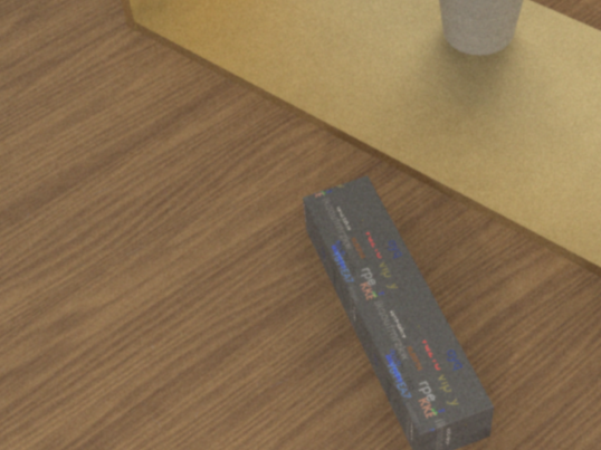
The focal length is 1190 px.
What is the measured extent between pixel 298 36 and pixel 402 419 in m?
0.337

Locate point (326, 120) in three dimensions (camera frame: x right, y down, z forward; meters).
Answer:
(0.019, -0.076, 0.858)

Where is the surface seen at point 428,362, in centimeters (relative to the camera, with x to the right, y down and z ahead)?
(7.5, 8.0, 70.1)

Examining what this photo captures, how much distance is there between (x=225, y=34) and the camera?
919 millimetres

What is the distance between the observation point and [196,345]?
76.3 centimetres

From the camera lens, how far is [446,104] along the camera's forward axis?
86.0 centimetres

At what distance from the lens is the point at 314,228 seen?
0.778 m

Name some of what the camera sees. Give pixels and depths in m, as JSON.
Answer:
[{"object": "box", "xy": [398, 321], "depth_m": 0.719}]

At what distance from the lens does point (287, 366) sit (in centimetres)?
74.9

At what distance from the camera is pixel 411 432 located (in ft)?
2.276

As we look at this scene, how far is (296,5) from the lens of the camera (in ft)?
3.062

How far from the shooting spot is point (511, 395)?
0.726 m
